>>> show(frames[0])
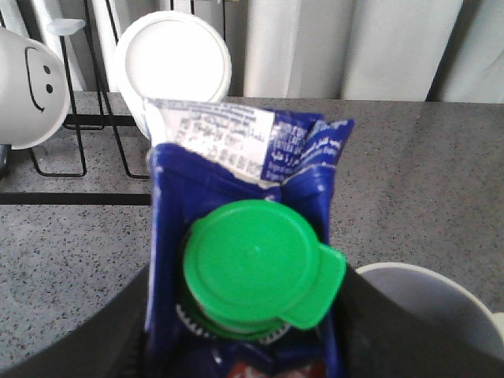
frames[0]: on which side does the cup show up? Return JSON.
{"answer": "left"}
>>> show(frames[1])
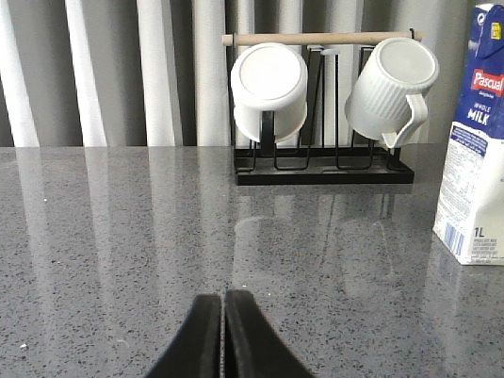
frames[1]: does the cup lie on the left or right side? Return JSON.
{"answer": "right"}
